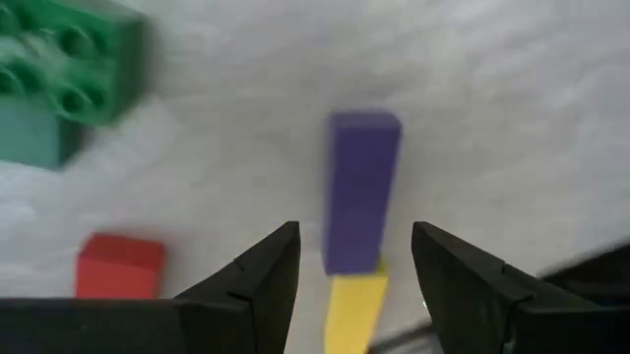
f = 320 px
How far into the scene is the point at (153, 37), counting from the camera? I need it in cm.
Answer: Around 10.6 cm.
If you measured from the camera, would the purple block seen at (359, 189) or the point at (317, 268) be closer?
Answer: Closer: the purple block seen at (359, 189)
The point at (153, 37) to the purple block seen at (359, 189), how far? I need it in cm.
Answer: roughly 9.1 cm
From the camera, how far is the point at (421, 230)? I need it in cm.
Answer: 9.4 cm from the camera.
depth of the point at (419, 300)
I need it in cm.
Answer: 20.8 cm, roughly.
I'm wondering how far the point at (117, 290) is from the point at (52, 93). I need it in cm.
Answer: Around 9.2 cm.
